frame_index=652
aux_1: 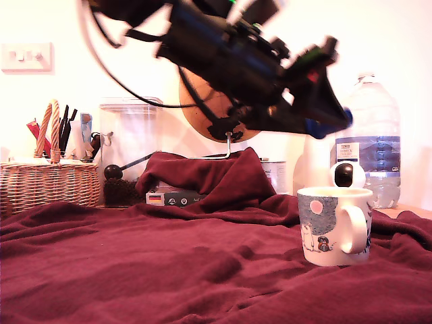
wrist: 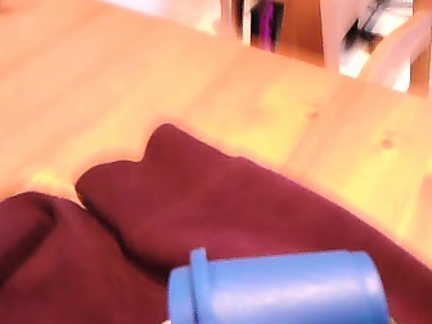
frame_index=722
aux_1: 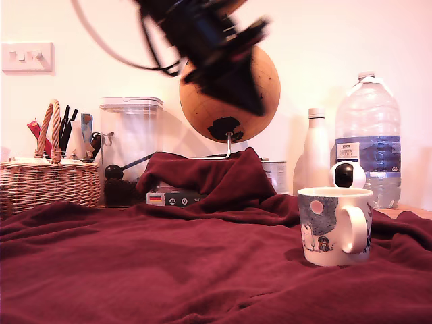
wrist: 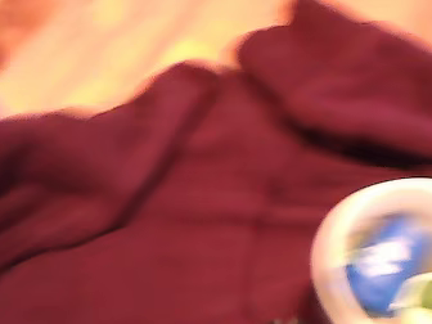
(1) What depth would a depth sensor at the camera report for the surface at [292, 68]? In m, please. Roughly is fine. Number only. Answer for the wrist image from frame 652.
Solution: 0.50
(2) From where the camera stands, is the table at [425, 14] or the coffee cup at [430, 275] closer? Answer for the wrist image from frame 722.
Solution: coffee cup
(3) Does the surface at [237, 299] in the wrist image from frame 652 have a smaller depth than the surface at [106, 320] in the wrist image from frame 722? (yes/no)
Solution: Yes
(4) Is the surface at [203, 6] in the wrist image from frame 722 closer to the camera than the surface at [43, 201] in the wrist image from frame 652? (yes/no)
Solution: No
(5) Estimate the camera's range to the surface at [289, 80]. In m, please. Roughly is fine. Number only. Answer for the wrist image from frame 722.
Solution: 0.36
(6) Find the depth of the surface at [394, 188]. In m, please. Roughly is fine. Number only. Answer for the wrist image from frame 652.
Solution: 0.39
